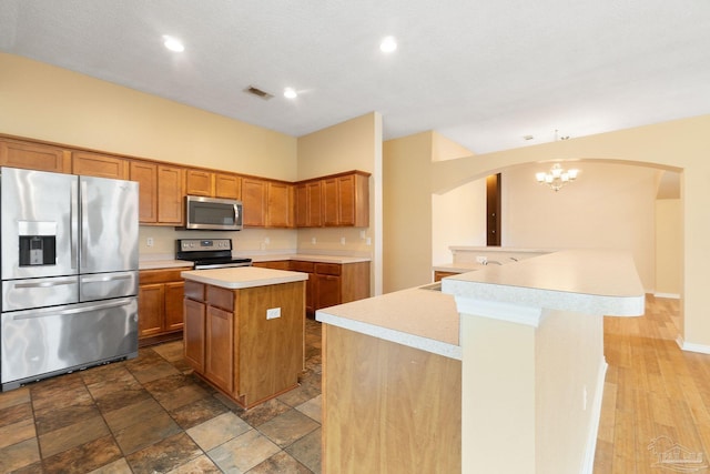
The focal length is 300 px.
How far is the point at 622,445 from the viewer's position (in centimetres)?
186

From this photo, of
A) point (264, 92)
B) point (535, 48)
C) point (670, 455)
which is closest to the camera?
point (670, 455)

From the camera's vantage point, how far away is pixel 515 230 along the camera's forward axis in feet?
25.9

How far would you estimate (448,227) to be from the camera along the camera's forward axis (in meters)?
5.77

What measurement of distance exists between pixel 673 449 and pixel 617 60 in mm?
3441

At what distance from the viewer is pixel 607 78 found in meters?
3.45

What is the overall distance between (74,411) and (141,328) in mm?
1223

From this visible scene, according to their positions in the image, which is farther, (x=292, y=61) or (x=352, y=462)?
(x=292, y=61)

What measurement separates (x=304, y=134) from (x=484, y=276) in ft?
17.2

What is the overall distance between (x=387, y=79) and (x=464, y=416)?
11.9 feet

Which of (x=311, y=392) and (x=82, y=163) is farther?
(x=82, y=163)

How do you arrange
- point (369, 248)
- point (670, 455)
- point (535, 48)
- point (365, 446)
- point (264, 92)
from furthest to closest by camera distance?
point (369, 248) > point (264, 92) > point (535, 48) > point (670, 455) > point (365, 446)

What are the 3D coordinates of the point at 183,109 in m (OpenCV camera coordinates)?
(-2.44, -1.82, 4.30)

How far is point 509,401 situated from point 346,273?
11.6 feet

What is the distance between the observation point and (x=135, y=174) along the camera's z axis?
363cm

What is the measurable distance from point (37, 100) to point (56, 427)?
11.1 ft

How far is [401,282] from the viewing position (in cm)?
544

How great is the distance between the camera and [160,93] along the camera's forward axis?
3.97m

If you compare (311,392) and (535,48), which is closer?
(311,392)

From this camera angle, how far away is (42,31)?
9.05 feet

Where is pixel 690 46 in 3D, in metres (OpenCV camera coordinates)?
(3.19, -1.82, 2.87)

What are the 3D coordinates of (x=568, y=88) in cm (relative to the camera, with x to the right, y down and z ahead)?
(263, -183, 371)

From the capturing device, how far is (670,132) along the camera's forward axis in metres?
3.36
